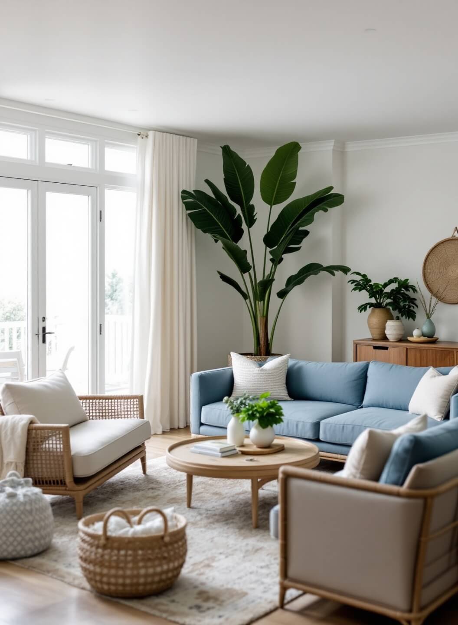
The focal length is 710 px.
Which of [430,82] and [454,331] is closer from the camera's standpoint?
[430,82]

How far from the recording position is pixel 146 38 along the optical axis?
13.4 ft

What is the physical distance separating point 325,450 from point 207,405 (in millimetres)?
1069

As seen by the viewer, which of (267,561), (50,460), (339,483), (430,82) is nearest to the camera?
(339,483)

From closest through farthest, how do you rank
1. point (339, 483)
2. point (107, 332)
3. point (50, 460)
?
point (339, 483) → point (50, 460) → point (107, 332)

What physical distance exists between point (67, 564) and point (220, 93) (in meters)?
3.49

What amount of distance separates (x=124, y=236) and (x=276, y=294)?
5.76 feet

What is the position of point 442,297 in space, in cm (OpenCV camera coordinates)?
(205, -14, 679)

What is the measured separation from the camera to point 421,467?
266cm

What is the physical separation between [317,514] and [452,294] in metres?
4.37

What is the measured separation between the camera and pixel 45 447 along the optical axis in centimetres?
418

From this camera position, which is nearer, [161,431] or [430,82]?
[430,82]

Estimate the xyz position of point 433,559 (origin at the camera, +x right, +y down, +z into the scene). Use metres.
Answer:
(0.79, 0.96, 2.74)

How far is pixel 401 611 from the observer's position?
2660 millimetres

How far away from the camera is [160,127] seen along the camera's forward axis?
6.62 m

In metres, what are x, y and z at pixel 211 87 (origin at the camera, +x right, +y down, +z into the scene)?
(-0.12, -1.63, 5.12)

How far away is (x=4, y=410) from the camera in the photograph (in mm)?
4461

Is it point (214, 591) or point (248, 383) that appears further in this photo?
point (248, 383)

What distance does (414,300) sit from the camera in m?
6.95

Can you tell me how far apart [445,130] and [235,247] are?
7.43ft

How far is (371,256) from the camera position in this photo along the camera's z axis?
728cm

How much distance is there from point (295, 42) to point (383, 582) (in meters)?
2.98

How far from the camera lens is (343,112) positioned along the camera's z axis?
5.94 m
